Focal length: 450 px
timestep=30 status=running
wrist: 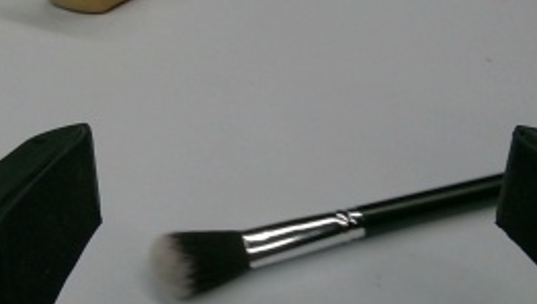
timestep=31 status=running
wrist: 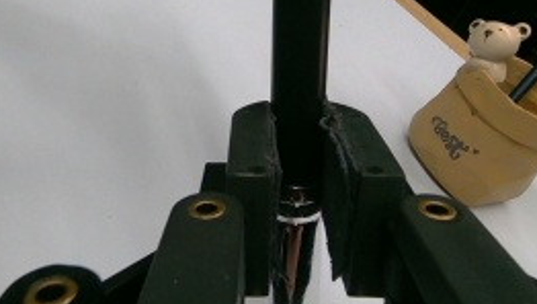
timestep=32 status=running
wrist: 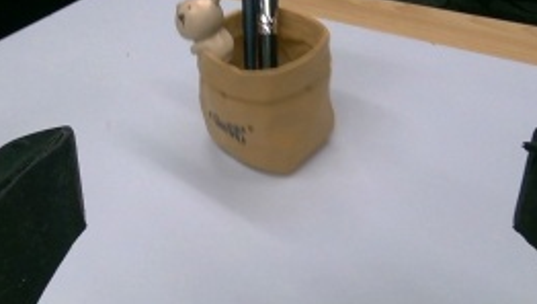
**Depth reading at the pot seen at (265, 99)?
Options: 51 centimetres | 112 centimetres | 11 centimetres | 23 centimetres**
23 centimetres

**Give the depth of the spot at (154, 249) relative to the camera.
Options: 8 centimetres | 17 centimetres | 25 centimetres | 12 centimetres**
25 centimetres

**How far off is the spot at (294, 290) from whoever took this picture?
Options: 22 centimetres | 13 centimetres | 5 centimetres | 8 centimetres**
22 centimetres

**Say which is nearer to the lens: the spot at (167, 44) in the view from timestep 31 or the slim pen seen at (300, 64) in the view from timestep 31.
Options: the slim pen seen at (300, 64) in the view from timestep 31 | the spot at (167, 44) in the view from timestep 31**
the slim pen seen at (300, 64) in the view from timestep 31

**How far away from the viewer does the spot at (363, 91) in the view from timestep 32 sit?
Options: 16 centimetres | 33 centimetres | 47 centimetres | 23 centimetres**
33 centimetres

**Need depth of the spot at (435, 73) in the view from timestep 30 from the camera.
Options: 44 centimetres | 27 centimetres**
27 centimetres

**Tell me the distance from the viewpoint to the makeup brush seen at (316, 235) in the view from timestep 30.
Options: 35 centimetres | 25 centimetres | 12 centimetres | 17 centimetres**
17 centimetres

